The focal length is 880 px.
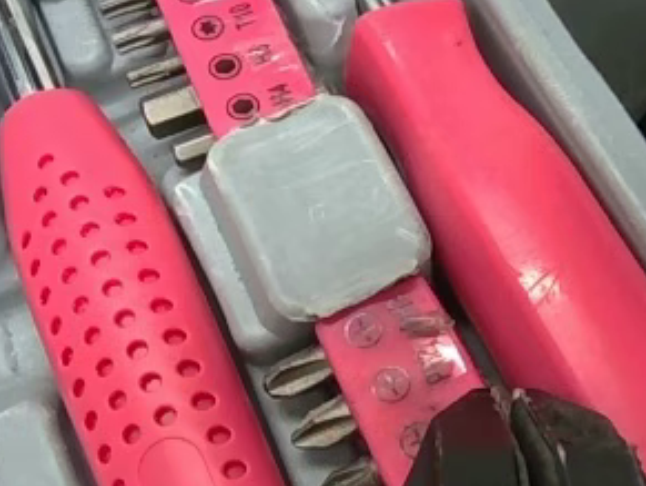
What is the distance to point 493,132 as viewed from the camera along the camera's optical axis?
4.76 inches

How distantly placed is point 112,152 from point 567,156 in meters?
0.063

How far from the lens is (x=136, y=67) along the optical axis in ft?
0.463

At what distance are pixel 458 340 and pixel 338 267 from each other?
18mm

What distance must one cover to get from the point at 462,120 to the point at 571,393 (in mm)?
41

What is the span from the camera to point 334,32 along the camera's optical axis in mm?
138

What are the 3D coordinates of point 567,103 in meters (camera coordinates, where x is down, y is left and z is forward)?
(-0.021, -0.036, 0.128)

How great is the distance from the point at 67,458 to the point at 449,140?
65 mm

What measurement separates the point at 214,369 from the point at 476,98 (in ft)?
0.171

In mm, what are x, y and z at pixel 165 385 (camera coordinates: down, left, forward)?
(17, 19, 107)

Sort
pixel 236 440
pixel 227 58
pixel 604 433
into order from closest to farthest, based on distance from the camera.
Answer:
pixel 604 433
pixel 236 440
pixel 227 58

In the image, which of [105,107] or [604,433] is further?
[105,107]

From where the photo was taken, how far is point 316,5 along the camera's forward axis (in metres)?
0.140

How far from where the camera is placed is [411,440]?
0.104m

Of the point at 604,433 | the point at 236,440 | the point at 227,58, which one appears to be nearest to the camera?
the point at 604,433

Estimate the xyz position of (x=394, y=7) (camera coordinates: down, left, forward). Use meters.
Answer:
(-0.035, -0.011, 0.134)

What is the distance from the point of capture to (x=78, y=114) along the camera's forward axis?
0.129 m

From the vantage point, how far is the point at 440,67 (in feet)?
0.415

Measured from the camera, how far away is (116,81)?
0.143 m

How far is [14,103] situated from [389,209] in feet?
0.193

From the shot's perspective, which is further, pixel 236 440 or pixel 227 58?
pixel 227 58

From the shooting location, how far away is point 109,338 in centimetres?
11.0
